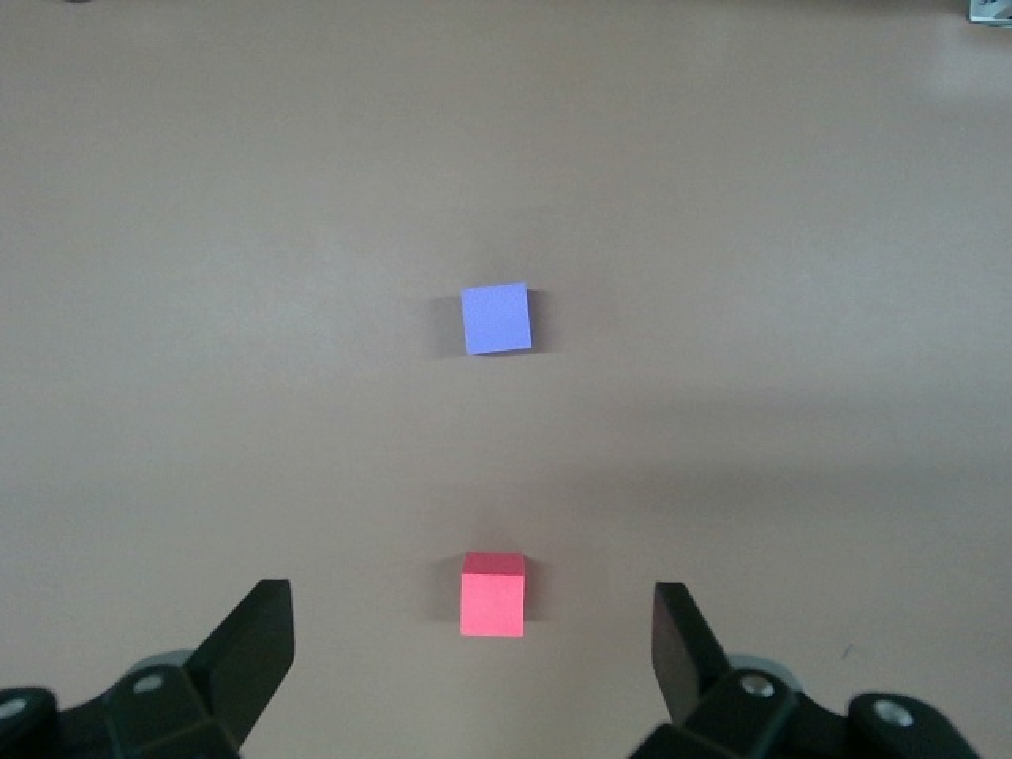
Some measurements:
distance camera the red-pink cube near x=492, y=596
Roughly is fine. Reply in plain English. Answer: Somewhere near 58cm.
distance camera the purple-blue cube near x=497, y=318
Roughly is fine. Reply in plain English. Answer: Somewhere near 57cm.
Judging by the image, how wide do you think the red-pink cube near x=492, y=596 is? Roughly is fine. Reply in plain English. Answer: 6cm, roughly.
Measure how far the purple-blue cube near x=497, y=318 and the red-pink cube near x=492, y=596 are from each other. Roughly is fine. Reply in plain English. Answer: Around 26cm, point to point.
